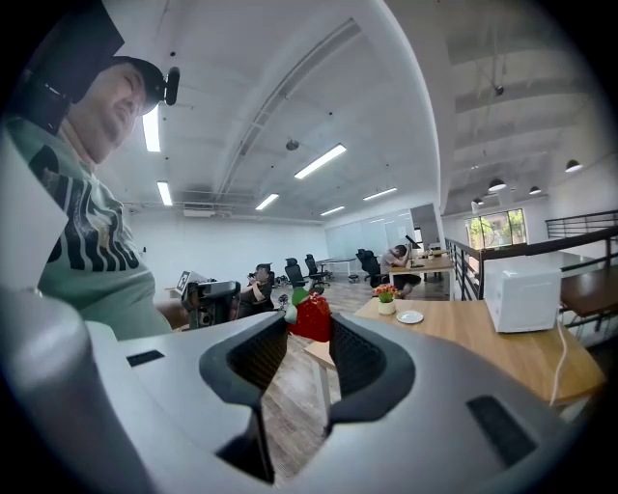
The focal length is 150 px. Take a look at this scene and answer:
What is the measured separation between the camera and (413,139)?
2.730 metres

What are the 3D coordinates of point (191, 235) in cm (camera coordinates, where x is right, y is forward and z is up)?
(-381.7, 395.5, 26.9)

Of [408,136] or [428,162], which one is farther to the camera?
[428,162]

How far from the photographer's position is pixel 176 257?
3547 mm

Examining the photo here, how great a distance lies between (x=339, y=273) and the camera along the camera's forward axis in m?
6.311

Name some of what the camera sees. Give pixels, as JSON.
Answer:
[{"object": "strawberry", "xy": [312, 315]}]

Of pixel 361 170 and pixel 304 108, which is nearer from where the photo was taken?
pixel 304 108

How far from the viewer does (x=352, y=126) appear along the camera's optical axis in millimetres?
2485

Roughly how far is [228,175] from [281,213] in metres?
2.914

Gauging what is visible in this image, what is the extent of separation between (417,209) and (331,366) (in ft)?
19.848

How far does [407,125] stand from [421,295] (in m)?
3.698

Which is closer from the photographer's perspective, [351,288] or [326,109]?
[326,109]

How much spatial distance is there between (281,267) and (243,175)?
3668 mm

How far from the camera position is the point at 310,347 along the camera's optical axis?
24.20 inches

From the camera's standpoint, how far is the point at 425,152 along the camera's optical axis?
314.0cm

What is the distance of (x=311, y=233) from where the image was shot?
714.5 centimetres

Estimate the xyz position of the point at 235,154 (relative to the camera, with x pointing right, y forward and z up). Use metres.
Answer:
(-1.506, 2.484, 1.808)

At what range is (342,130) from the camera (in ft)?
8.508
